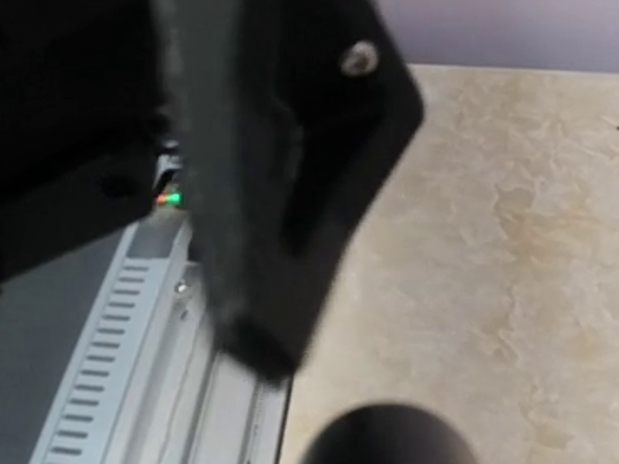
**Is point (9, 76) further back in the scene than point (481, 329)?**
no

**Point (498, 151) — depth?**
around 25 inches

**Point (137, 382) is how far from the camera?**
around 19 inches

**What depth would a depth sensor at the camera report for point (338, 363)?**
around 19 inches

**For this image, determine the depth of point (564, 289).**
around 21 inches

